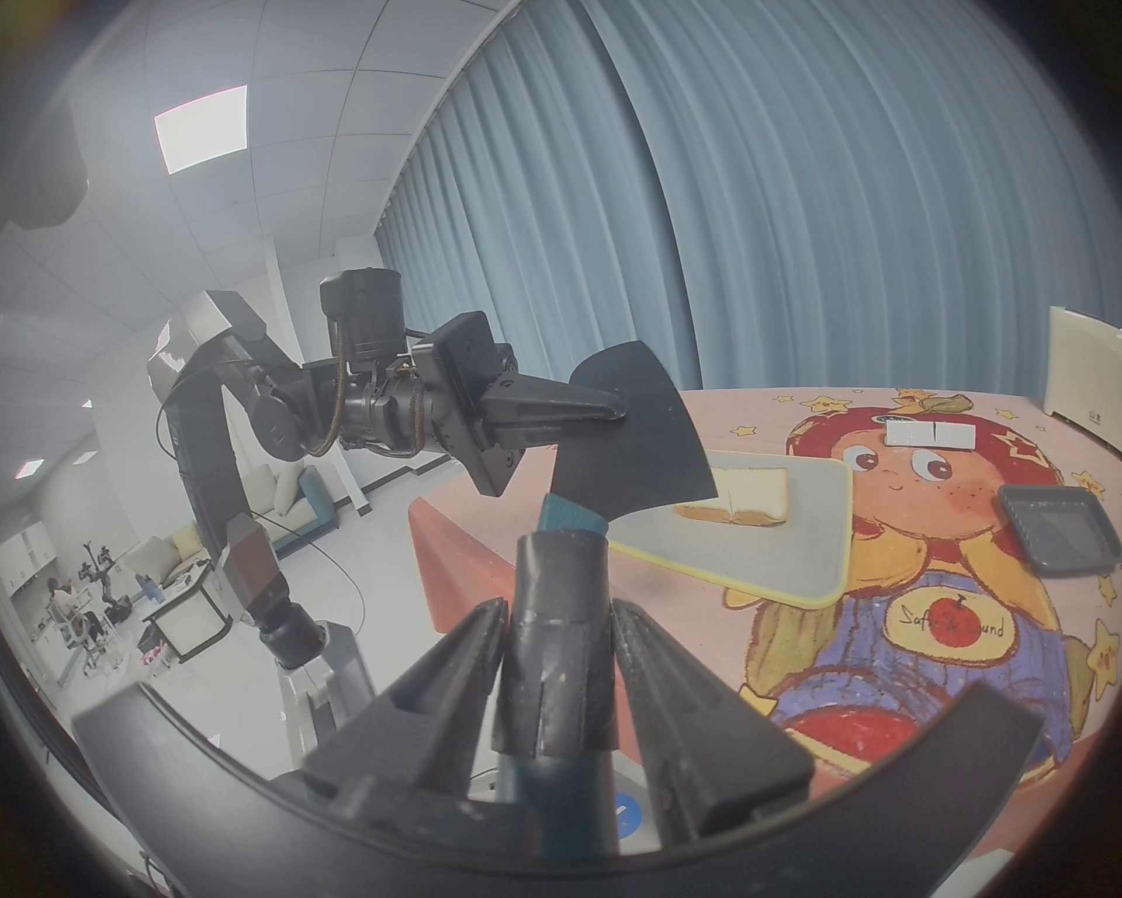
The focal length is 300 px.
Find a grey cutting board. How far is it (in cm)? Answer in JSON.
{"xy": [792, 562], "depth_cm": 17.6}
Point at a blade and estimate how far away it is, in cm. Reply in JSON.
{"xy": [637, 463], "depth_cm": 13.5}
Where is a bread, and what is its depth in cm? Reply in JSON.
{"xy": [750, 494], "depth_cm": 24.6}
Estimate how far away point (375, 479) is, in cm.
310.3
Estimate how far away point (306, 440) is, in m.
0.20
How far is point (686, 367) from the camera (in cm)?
110.5
